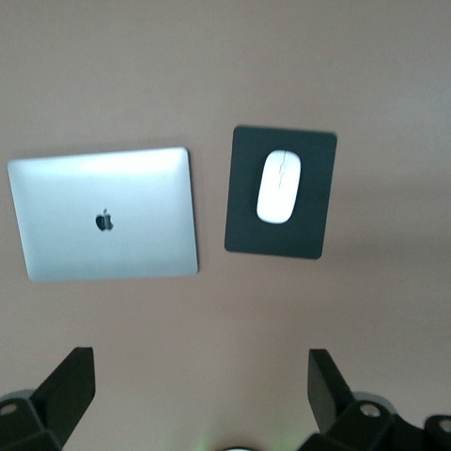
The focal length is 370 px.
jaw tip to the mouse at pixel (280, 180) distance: 43.9 cm.
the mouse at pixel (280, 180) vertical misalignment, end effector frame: Up 10.2 cm.
